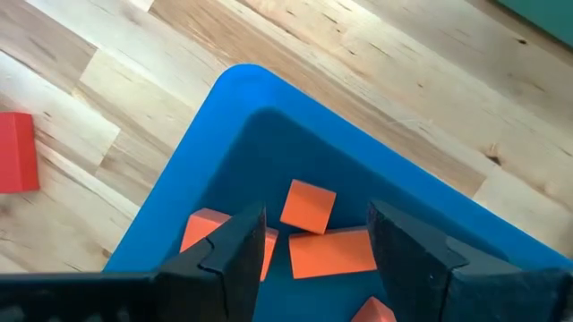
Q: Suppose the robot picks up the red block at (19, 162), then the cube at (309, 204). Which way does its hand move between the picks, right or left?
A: Right
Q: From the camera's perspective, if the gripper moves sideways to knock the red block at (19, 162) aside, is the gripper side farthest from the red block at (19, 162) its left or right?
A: Right
